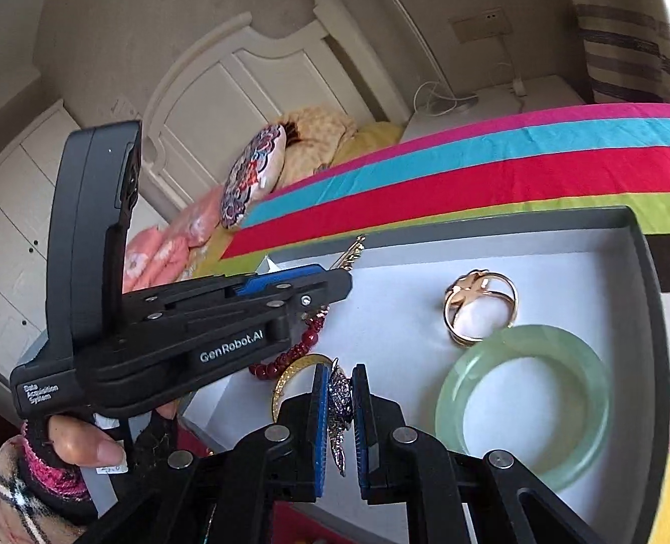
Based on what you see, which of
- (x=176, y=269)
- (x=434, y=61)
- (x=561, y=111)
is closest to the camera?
(x=561, y=111)

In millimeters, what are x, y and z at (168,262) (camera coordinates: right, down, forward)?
(-717, -51, 1199)

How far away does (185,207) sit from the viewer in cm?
177.5

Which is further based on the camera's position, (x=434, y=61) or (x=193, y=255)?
(x=193, y=255)

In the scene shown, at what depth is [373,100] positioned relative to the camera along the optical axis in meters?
0.937

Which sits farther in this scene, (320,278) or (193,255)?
(193,255)

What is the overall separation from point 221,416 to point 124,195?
19.8cm

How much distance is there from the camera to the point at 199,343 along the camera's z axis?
90 mm

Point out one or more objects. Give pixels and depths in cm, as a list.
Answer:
- silver brooch (340,409): 11.4 cm

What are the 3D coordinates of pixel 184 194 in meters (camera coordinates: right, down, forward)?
(-0.941, -0.502, 1.750)

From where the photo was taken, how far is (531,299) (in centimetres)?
14.4

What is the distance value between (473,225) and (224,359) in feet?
0.499

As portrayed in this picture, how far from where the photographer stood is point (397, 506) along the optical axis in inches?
4.37

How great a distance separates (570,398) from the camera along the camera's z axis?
0.097 metres

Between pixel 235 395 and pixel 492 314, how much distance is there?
0.650 ft

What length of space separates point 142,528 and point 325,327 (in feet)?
0.609

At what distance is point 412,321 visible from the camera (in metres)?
0.182

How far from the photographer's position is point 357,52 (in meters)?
0.800
